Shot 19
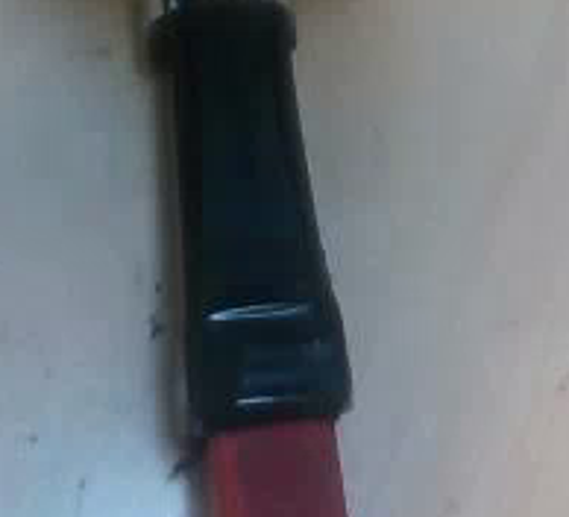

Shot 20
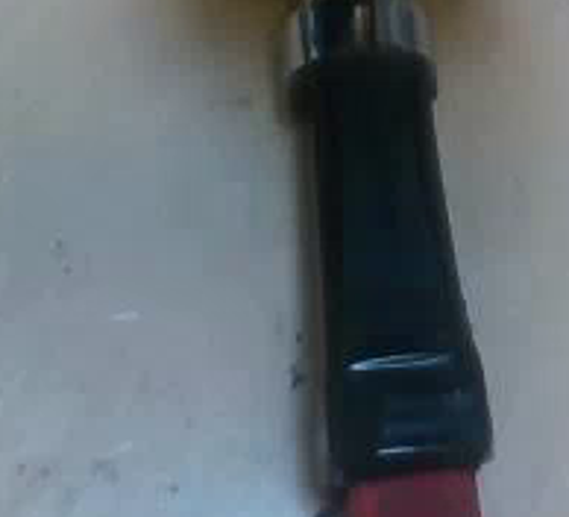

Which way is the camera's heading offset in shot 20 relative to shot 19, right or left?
left

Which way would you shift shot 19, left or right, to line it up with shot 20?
right

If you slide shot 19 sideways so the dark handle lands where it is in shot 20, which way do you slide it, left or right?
right

